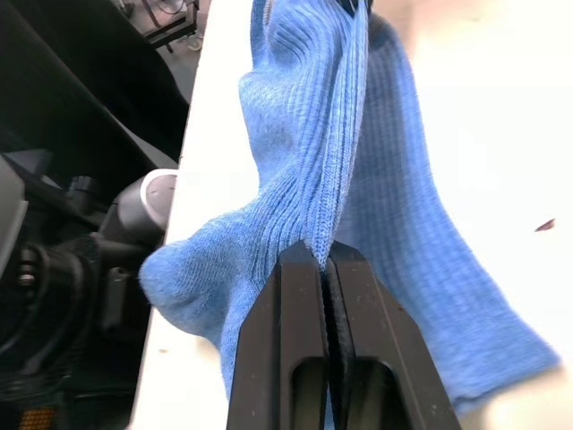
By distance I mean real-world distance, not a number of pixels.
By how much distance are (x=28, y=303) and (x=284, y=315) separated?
0.239 m

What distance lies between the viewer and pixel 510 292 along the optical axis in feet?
0.358

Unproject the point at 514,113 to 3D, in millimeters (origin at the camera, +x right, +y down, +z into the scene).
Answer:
(90, -40, 136)

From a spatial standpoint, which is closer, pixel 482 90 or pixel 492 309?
pixel 492 309

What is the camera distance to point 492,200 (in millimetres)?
124

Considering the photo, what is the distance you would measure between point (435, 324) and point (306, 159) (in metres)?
0.065

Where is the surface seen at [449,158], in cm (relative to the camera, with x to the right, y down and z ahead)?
(6.4, -2.2, 13.7)

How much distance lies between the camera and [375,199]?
13.6 centimetres

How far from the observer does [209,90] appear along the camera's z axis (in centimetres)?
22.9

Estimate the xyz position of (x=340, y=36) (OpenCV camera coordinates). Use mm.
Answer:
(20, -67, 132)

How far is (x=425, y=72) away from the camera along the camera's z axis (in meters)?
0.161

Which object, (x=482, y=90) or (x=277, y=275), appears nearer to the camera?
(x=277, y=275)

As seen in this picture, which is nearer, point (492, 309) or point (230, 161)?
point (492, 309)

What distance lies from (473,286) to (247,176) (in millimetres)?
114

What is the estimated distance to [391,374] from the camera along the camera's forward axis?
0.057 m

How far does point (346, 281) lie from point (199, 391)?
0.098 metres

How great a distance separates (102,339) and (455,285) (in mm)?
248

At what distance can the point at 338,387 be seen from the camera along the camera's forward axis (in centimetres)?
6.2

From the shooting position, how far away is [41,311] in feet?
0.754

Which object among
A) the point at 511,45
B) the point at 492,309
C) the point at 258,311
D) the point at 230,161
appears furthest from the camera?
the point at 230,161

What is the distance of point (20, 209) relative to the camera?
0.711 ft

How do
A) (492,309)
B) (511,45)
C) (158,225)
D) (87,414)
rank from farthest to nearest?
(158,225) → (87,414) → (511,45) → (492,309)

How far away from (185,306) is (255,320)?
69mm
